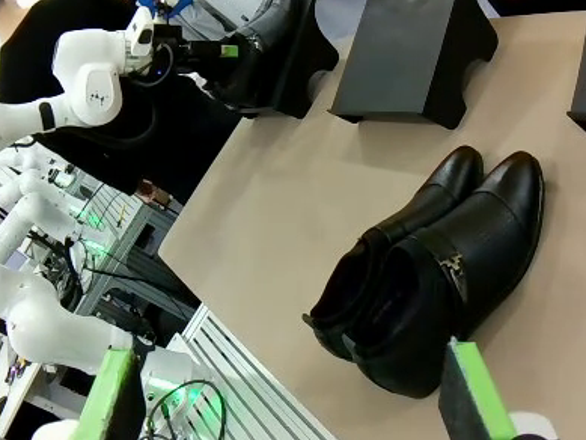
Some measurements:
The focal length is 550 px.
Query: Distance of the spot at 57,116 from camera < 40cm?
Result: no
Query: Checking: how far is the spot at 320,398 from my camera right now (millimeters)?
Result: About 607mm from the camera.
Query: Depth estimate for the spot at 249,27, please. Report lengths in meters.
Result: 1.073m from the camera.
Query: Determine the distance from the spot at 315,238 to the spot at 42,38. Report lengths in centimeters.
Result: roughly 95.3cm
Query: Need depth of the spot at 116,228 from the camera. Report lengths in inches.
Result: Close to 84.0in.
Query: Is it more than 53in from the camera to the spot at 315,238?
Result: no
